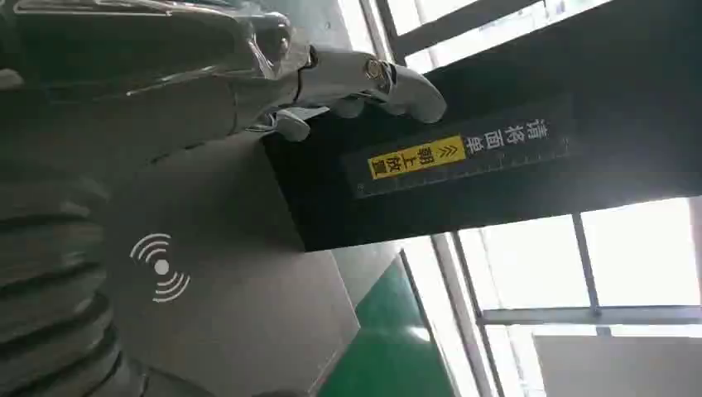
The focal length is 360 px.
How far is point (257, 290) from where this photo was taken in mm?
335

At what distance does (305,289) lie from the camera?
394 mm

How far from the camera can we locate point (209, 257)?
298 millimetres

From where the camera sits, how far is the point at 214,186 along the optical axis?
31.8 centimetres
